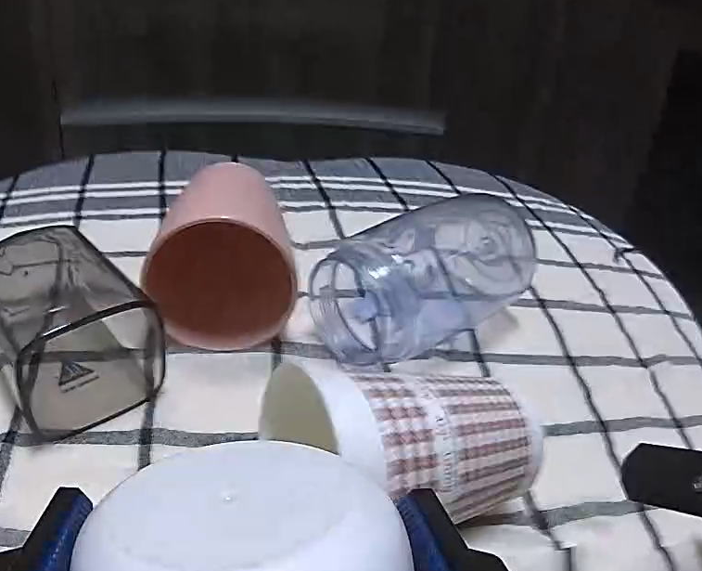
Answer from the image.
Query: Is it more than 0.06 m from the camera to the point at (x=303, y=552)? (Y/N)
Result: Y
Query: What's the spatial distance between the point at (x=145, y=92) and the point at (x=359, y=564)?
Result: About 0.815 m.
Query: Which is closest to the camera between the point at (x=145, y=92) and the point at (x=651, y=295)?
Result: The point at (x=651, y=295) is closer to the camera.
Query: Depth-wise, how much farther is the point at (x=248, y=45) than the point at (x=150, y=200)?
Result: Just about 0.359 m.
Query: Give me the range from the camera to the point at (x=113, y=208).
Result: I'd say 0.388 m.
Query: Find the real distance, not the image one, between the point at (x=113, y=208) and the point at (x=248, y=45).
Result: About 0.476 m apart.
Query: Can you measure the point at (x=651, y=295) to the point at (x=150, y=200)?
Result: My estimate is 0.393 m.
Query: From the camera's point of view, is the point at (x=359, y=564) more than 0.14 m away? (Y/N)
Result: N
